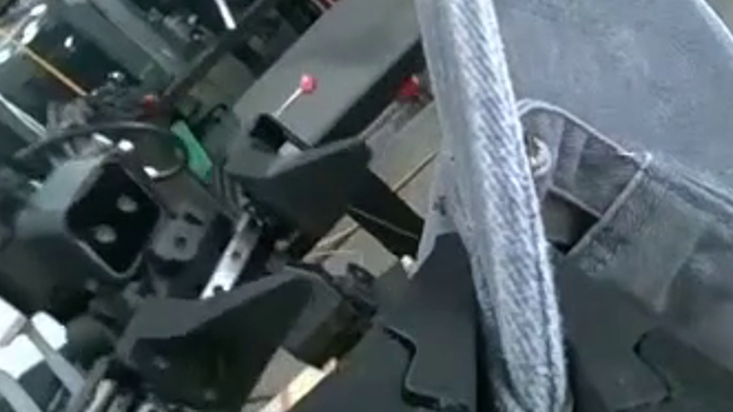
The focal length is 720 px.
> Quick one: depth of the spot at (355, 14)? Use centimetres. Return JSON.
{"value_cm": 144.0}
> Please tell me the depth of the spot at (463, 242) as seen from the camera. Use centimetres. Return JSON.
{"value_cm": 10.3}
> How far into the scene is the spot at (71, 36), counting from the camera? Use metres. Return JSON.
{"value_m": 3.593}
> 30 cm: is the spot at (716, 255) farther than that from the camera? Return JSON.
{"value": false}
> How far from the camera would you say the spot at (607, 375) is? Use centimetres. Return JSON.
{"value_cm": 6.4}
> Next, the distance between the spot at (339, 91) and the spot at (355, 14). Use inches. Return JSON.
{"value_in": 13.6}
